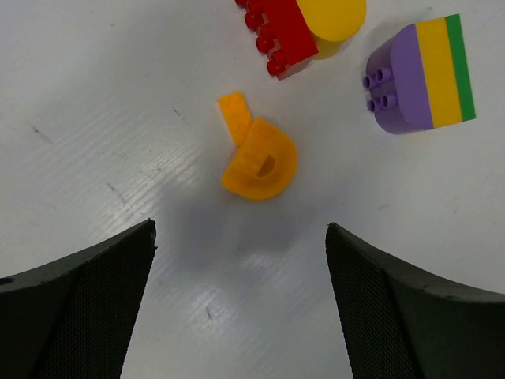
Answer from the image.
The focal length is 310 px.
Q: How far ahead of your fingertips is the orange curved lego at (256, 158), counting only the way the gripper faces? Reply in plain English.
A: Only counting the approach direction, the orange curved lego at (256, 158) is forward of the fingertip plane by 5.9 cm.
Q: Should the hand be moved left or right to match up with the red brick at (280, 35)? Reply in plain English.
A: Compared with the jaws, the red brick at (280, 35) is off to the right.
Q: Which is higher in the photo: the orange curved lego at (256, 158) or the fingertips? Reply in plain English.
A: In the photo, the orange curved lego at (256, 158) appears higher than the fingertips.
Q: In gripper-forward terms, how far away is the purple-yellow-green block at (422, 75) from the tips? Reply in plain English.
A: Projected onto the approach axis, the distance from the fingertips to the purple-yellow-green block at (422, 75) comes to 9.0 cm.
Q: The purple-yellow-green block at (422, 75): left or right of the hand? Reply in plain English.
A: Relative to the gripper, the purple-yellow-green block at (422, 75) is on the right.
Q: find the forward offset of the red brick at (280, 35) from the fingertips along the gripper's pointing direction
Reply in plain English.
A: Projected onto the approach axis, the distance from the fingertips to the red brick at (280, 35) comes to 9.6 cm.
